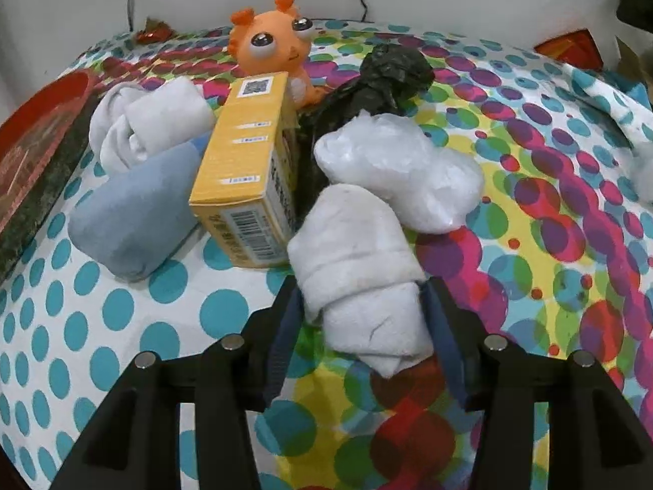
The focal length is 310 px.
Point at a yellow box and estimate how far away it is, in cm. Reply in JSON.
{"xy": [241, 196], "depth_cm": 9.9}
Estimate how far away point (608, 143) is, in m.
0.197
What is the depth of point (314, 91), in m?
0.207
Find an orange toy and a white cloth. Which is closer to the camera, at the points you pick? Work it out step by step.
Orange toy: pixel (269, 42), depth ≈ 15.7 cm
White cloth: pixel (356, 266), depth ≈ 9.9 cm
Comparison: 9.9 < 15.7
Closer: white cloth
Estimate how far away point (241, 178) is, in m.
0.104
